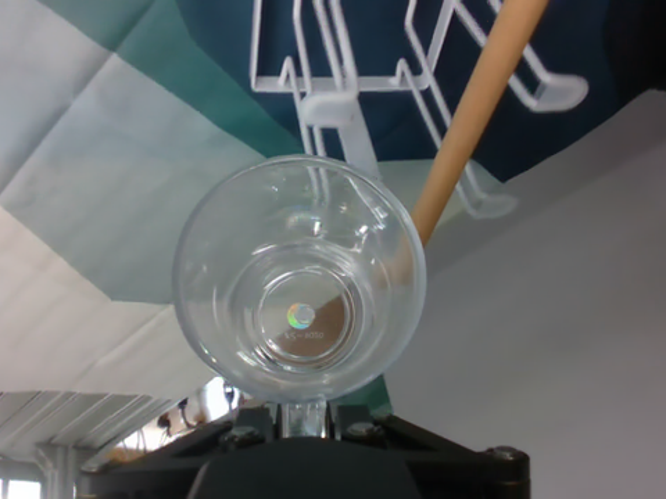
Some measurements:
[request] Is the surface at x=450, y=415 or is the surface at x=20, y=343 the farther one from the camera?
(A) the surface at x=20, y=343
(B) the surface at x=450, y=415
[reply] B
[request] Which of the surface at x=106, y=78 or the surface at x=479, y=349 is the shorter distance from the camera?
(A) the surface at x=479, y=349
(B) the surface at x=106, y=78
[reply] B
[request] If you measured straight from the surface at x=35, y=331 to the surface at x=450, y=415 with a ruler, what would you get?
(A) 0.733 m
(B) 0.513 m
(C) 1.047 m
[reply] B
